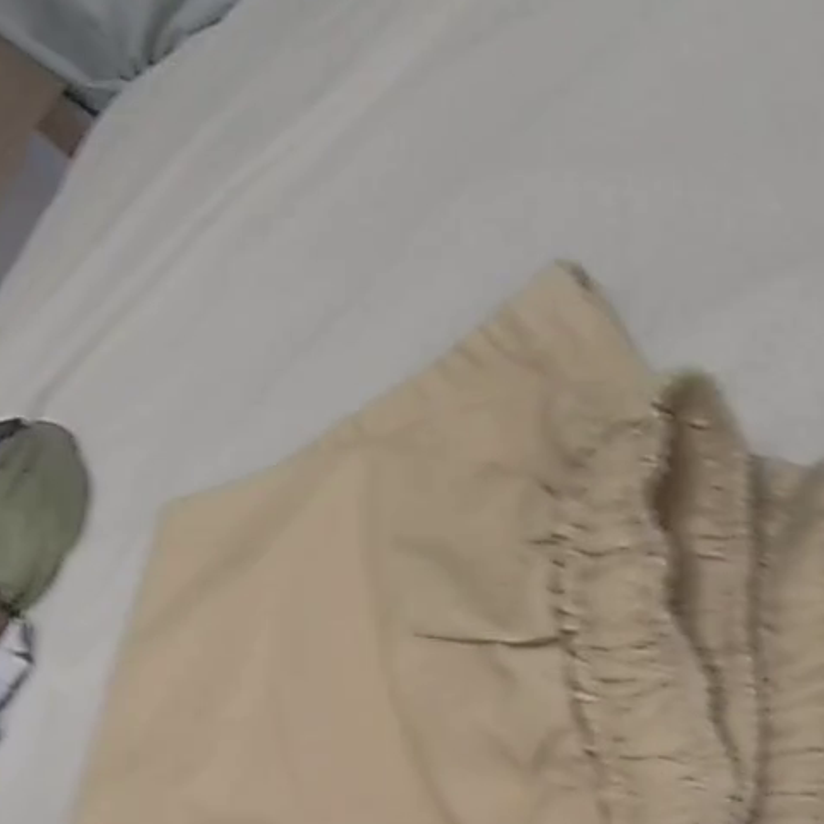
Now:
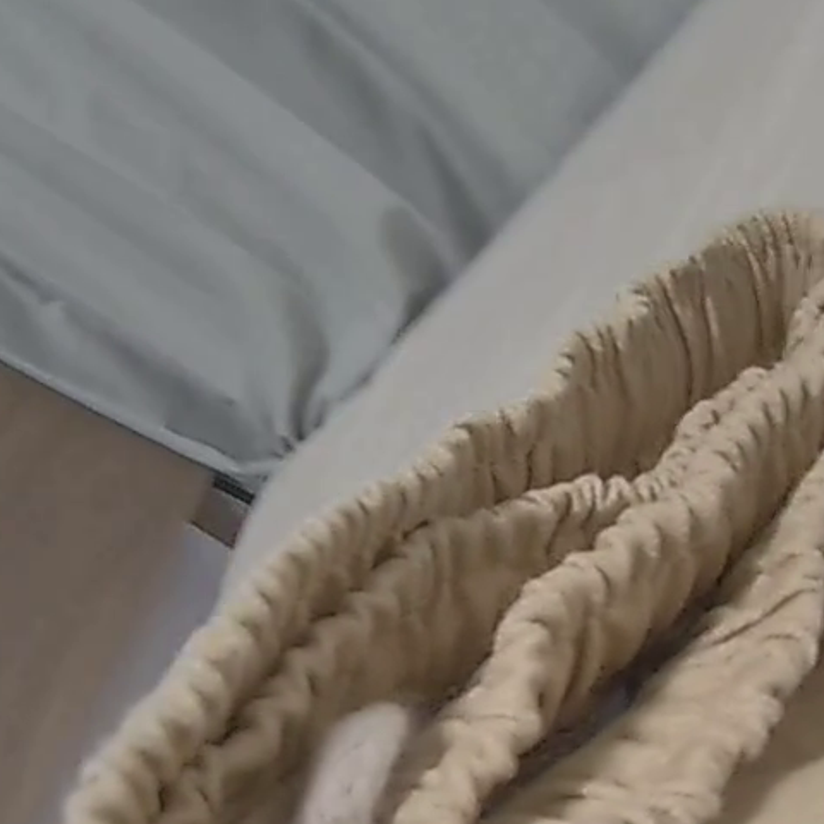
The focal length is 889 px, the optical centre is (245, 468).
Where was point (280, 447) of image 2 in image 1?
[129, 69]
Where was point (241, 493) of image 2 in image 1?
[86, 106]
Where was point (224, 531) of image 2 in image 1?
[64, 139]
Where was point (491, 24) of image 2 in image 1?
out of view
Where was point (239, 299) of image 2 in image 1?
out of view
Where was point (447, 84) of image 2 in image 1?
out of view
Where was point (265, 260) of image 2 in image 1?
out of view
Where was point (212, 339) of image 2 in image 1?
out of view
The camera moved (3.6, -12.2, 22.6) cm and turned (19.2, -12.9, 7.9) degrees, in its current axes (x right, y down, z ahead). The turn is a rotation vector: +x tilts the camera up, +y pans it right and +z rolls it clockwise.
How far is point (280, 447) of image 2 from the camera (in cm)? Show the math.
Match in image 1: (129, 69)
Lens distortion: too large to triangulate
Estimated depth ~ 127.2 cm
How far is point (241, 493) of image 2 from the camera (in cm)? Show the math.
Match in image 1: (86, 106)
Lens distortion: too large to triangulate
Estimated depth ~ 134.4 cm
